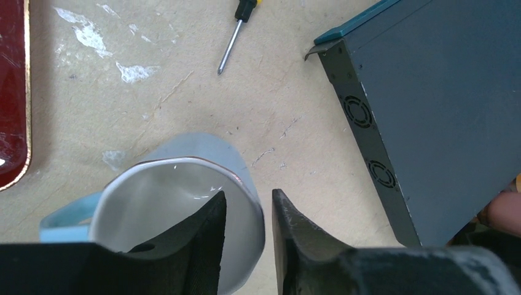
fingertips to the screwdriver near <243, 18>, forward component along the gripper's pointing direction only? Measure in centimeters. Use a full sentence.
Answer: The fingertips would draw even with the screwdriver near <243, 18> after a forward move of 14.1 cm.
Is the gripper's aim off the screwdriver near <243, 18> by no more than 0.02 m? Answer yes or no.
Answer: No
